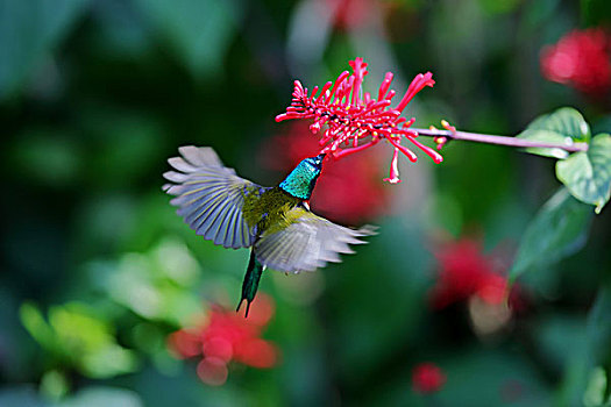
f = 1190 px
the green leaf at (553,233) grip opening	2.5 centimetres
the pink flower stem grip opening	0.3 centimetres
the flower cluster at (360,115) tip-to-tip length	6.9 centimetres
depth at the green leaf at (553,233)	57.5 centimetres
